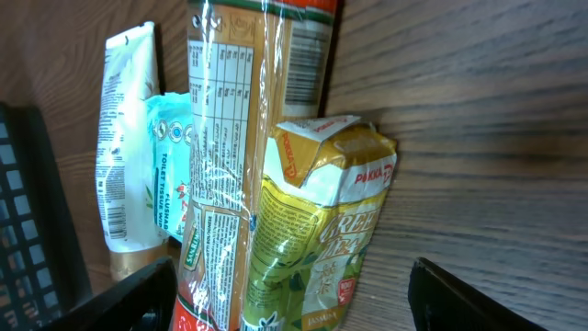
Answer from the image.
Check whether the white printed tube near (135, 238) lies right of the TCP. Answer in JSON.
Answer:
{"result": false}
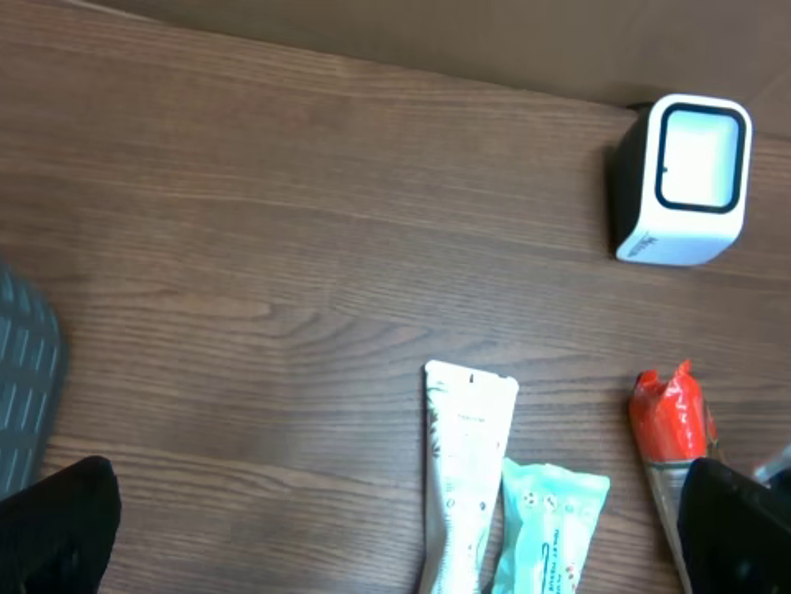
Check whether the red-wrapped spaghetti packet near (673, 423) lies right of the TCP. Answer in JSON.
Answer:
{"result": true}
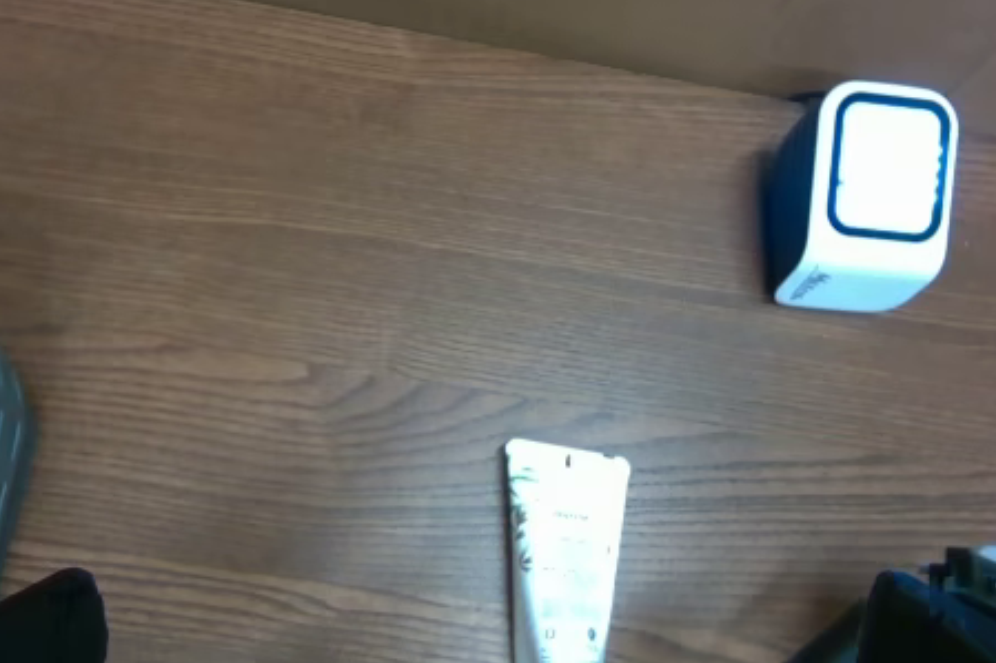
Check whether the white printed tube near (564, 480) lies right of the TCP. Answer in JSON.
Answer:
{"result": true}
